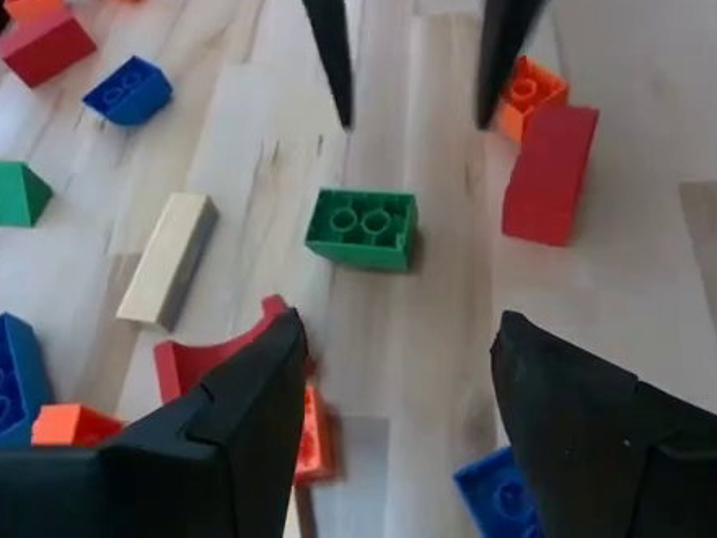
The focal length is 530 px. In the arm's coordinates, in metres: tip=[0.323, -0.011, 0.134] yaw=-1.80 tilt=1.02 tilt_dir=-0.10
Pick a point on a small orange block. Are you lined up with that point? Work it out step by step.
Small orange block: pixel (536, 88)
Going straight down, the gripper lands at: (440, 487)
Offset right in the image ≈ 0.070 m
Offset up in the image ≈ 0.179 m
Image right, in the arm's axes = (cos(yaw), sin(yaw)) = (cos(-1.80), sin(-1.80)) = (-0.227, -0.974)
Image up, in the arm's axes = (-sin(yaw), cos(yaw)) = (0.974, -0.227)
Move = offset right * image right + offset up * image up = 0.070 * (-0.227, -0.974) + 0.179 * (0.974, -0.227) = (0.158, -0.109) m
New position = tip + move = (0.323, -0.011) + (0.158, -0.109) = (0.481, -0.120) m
Length of the move = sqrt(0.158^2 + (-0.109)^2) = 0.192 m
Lined up (within 0.02 m)? 0.192 >= 0.02, so no
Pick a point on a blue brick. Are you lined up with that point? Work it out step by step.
Blue brick: pixel (2, 382)
Going straight down, the gripper lands at: (440, 487)
Offset right in the image ≈ -0.196 m
Offset up in the image ≈ 0.048 m
Image right, in the arm's axes = (cos(yaw), sin(yaw)) = (cos(-1.80), sin(-1.80)) = (-0.227, -0.974)
Image up, in the arm's axes = (-sin(yaw), cos(yaw)) = (0.974, -0.227)
Move = offset right * image right + offset up * image up = -0.196 * (-0.227, -0.974) + 0.048 * (0.974, -0.227) = (0.091, 0.180) m
New position = tip + move = (0.323, -0.011) + (0.091, 0.180) = (0.414, 0.169) m
Length of the move = sqrt(0.091^2 + 0.180^2) = 0.202 m
Lined up (within 0.02 m)? 0.202 >= 0.02, so no
